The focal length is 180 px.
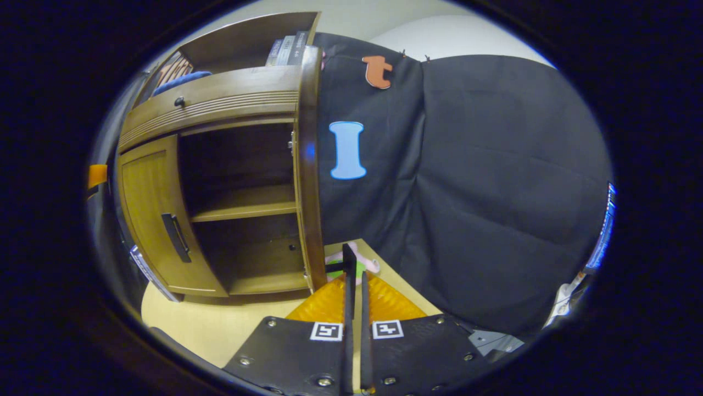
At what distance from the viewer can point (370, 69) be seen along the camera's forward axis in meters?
0.705

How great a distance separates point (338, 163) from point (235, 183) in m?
0.463

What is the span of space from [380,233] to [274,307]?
0.769m

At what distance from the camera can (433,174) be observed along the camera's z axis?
0.892m

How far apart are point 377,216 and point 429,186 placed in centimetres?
36.5

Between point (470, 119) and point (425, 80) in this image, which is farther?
point (425, 80)

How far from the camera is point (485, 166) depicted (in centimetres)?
60.0

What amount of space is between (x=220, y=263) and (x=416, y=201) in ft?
3.583

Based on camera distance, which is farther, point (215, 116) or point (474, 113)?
point (474, 113)

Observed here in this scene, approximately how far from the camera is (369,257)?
76.8 centimetres

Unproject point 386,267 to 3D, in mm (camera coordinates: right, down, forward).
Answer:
(144, 306, 678)

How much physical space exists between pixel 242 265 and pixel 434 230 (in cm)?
96.8

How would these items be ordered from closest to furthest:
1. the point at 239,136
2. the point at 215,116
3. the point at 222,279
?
the point at 215,116 < the point at 222,279 < the point at 239,136

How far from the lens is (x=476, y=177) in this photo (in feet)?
2.137

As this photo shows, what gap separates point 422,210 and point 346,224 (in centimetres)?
47.1

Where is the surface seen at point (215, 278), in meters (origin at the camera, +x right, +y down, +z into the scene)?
(-0.375, 0.236, 0.330)

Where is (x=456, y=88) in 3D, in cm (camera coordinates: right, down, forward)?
(55.6, -68.5, 61.7)

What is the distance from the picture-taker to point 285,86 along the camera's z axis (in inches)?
10.32

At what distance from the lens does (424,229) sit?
40.67 inches

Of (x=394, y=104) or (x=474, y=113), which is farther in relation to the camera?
(x=394, y=104)

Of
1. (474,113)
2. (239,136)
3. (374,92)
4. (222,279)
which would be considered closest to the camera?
(222,279)

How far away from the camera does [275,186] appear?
557 mm

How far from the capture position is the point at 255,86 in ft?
0.774
